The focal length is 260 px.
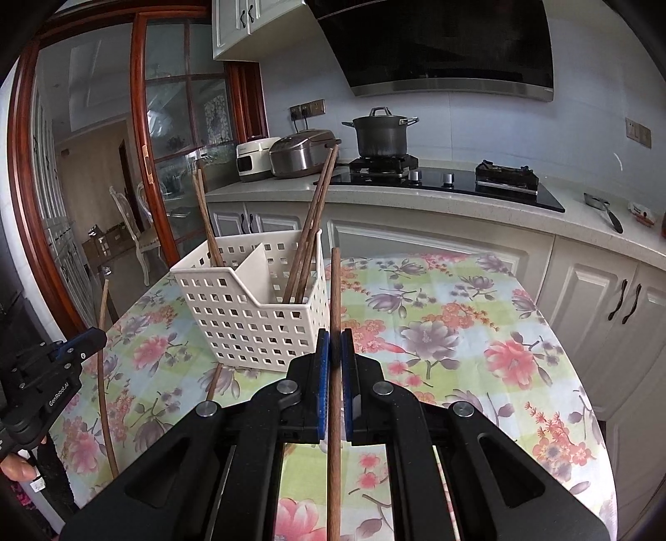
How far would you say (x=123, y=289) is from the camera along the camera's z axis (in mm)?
2226

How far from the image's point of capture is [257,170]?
1.219 metres

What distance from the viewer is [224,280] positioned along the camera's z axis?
0.227 m

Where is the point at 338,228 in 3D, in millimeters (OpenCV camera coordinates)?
(11, -151, 826)

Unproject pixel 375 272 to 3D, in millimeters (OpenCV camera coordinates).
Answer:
(76, -5, 477)

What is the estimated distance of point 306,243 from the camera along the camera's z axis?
26.6cm

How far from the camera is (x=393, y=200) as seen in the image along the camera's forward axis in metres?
0.645

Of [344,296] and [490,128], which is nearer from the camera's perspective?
[344,296]

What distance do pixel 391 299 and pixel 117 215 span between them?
6170 mm

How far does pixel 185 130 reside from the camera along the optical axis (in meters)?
1.163

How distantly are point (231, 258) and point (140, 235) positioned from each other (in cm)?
277.3

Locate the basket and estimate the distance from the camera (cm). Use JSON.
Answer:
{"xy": [254, 308], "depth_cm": 23.5}

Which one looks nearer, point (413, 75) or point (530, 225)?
point (530, 225)

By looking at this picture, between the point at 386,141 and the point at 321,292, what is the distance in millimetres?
746

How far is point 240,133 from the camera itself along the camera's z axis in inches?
56.94

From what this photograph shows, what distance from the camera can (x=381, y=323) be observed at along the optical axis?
13.86 inches

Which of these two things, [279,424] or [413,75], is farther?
[413,75]

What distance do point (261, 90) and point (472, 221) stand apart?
5.225 ft
